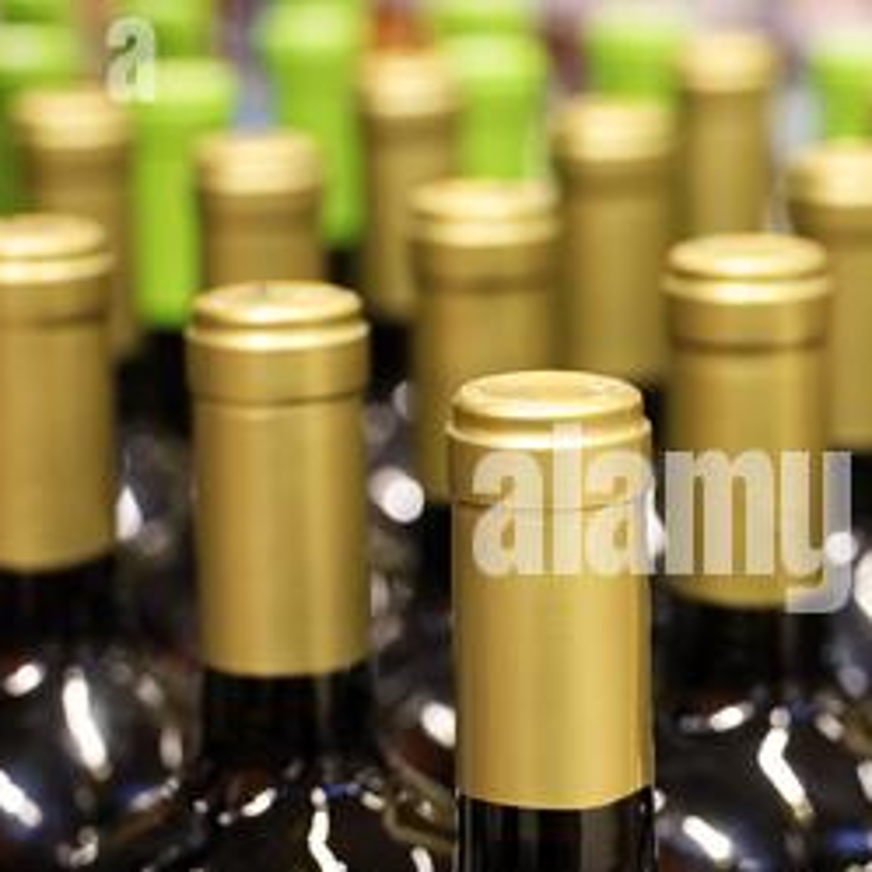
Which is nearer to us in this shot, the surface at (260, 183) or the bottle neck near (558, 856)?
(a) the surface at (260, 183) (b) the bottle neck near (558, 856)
b
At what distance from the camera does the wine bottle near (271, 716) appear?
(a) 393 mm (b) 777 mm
b
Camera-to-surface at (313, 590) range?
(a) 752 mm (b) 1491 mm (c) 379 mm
a
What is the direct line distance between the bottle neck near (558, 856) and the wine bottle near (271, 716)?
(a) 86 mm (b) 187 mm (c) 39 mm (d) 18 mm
a
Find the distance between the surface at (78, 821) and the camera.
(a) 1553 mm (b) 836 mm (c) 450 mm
b
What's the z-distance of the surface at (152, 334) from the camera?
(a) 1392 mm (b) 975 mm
b
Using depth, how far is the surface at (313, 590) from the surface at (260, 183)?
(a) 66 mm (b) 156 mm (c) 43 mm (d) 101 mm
b
